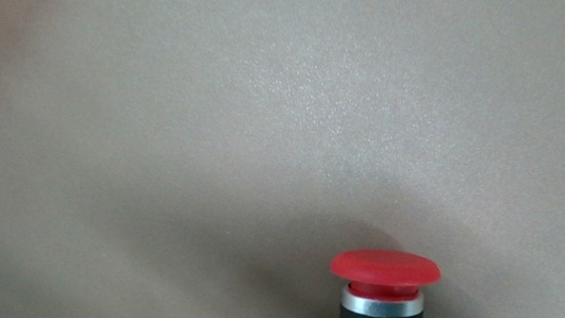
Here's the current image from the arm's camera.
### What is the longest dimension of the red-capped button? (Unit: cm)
approx. 3.6 cm

